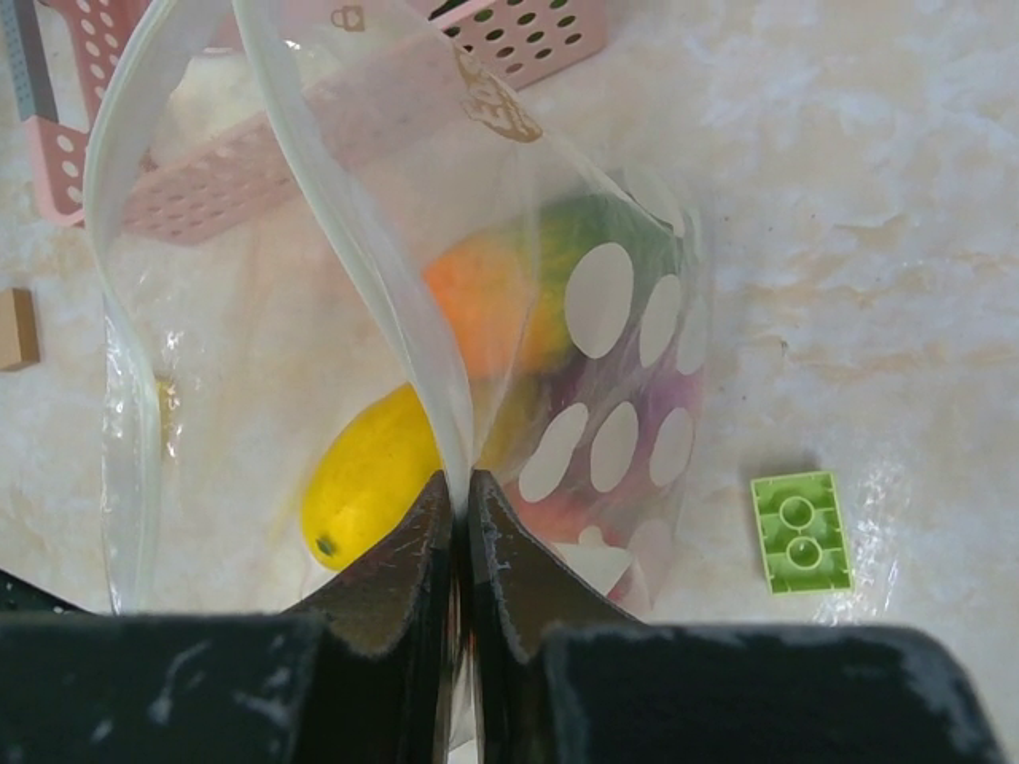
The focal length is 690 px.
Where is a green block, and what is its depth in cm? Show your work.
Pixel: (796, 508)
Opposite edges: (791, 474), (811, 590)
Size in pixels = √((811 - 791)² + (590 - 474)²) = 118 px
True size ≈ 4.7 cm
Depth = focal length · true size / size in pixels = 690 · 4.7 / 118 = 27.5 cm
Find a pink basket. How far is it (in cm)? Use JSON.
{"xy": [529, 35], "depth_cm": 31.6}
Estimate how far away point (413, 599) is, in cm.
8.0
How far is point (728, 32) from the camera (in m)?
0.318
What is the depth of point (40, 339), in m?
0.446
